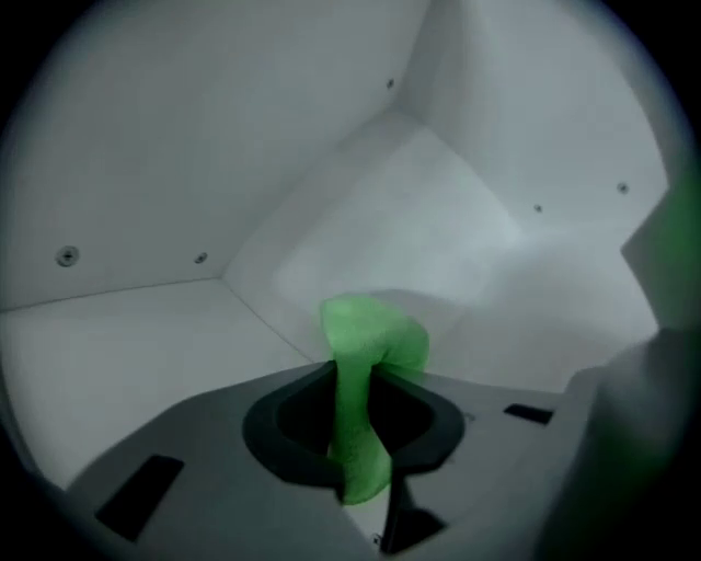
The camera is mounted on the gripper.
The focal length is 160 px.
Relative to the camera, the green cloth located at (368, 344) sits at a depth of 10.1cm.
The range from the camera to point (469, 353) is 21.0cm.
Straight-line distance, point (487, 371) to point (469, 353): 7.3cm.
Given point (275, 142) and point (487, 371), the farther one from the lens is point (487, 371).
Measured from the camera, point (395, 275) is 21.1cm away.
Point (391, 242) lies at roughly 20.7cm from the camera.
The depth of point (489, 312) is 21.3cm.
